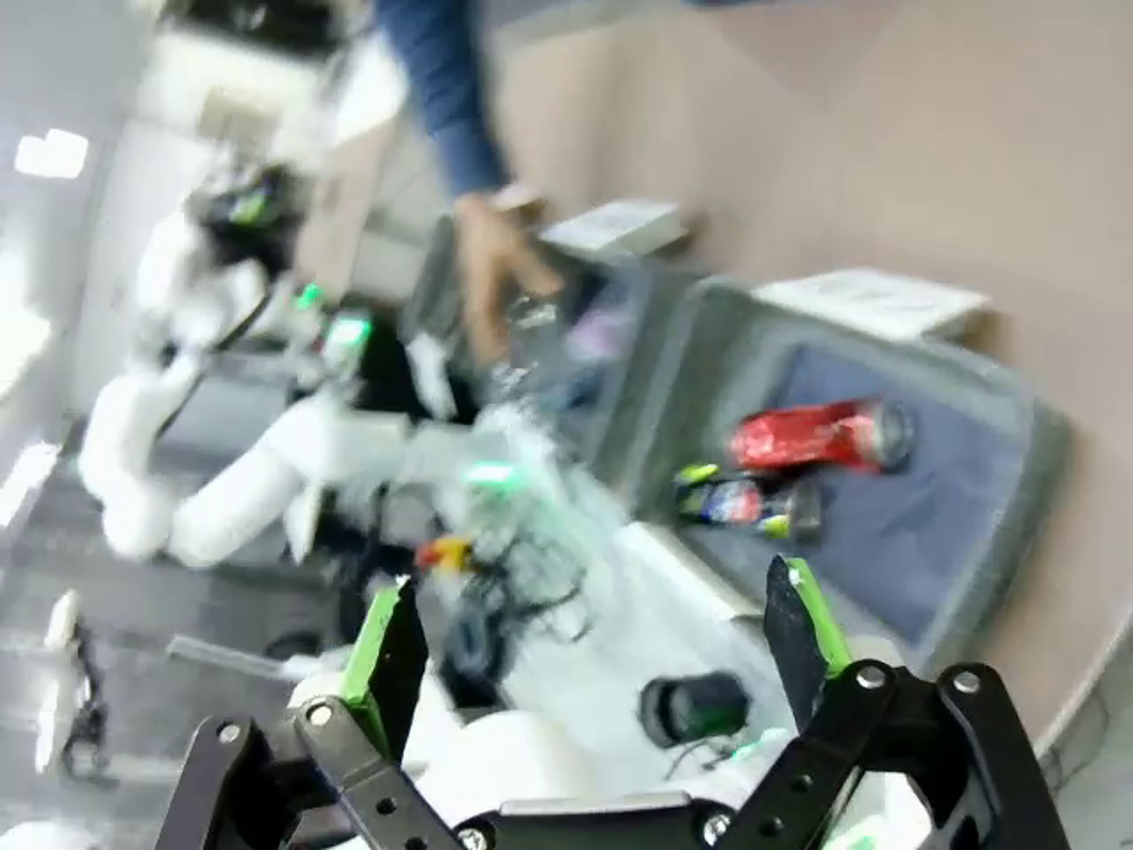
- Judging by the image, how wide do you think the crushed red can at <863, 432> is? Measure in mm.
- 41 mm
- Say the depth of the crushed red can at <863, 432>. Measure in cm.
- 41.6 cm
